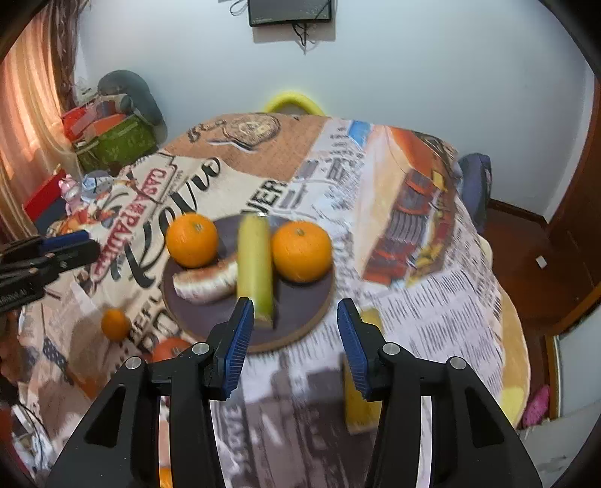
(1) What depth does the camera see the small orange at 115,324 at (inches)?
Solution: About 7.6 in
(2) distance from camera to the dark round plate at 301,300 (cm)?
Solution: About 23.4 cm
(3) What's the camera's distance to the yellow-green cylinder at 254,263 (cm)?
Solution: About 21.2 cm
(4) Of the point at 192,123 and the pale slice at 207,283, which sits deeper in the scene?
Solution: The point at 192,123
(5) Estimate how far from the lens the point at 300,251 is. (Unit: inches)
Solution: About 8.9 in
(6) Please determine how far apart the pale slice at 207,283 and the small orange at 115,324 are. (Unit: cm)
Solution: About 12.5 cm
